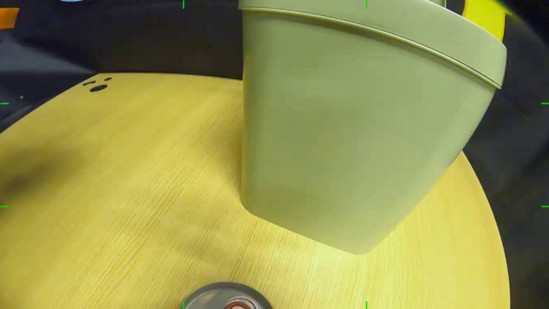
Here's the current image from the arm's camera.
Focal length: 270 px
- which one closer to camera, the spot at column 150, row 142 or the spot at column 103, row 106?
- The spot at column 150, row 142
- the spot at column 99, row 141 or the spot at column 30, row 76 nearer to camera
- The spot at column 99, row 141
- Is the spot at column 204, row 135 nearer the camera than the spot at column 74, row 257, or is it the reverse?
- The spot at column 74, row 257
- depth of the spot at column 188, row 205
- 11.3 in
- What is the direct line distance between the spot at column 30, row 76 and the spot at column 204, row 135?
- 31.3 in
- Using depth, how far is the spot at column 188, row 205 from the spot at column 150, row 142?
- 6.7 in
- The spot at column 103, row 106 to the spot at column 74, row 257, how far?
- 16.9 in
